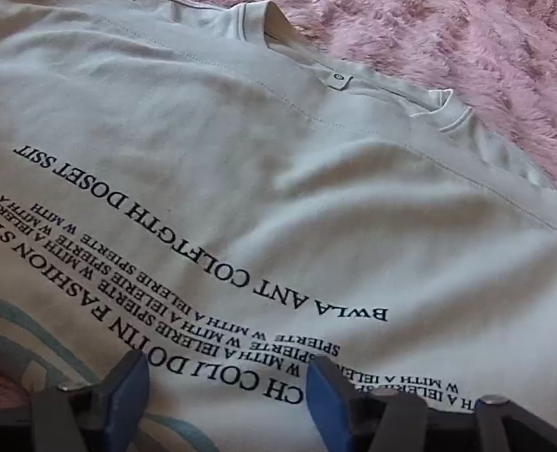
[INFO] lens-to-spot at (409, 105) distance (cm): 36
[INFO] the spot at (297, 70) observed depth (cm): 33
[INFO] the spot at (487, 1) ↔ the spot at (297, 70) distance (cm): 99
[INFO] the spot at (487, 1) range from camera (cm): 106
[INFO] closer: the spot at (140, 142) or the spot at (137, 323): spot at (137, 323)
[INFO] the spot at (112, 317) observed depth (cm): 16
[INFO] sensor-to-spot at (319, 237) distance (cm): 21
[INFO] straight-line distance the spot at (409, 105) to the spot at (319, 237) (cm): 19
